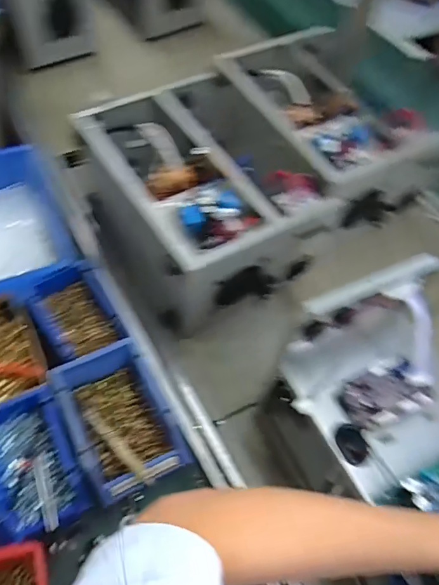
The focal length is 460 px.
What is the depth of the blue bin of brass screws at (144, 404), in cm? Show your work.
Edge pixels: (72, 361), (139, 489)
Actual size ≈ 19.1 cm
Size in the image = sqrt((139 - 72)^2 + (489 - 361)^2) = 144 px
Depth = focal length * actual size / size in the image = 460 * 19.1 / 144 = 61.0 cm
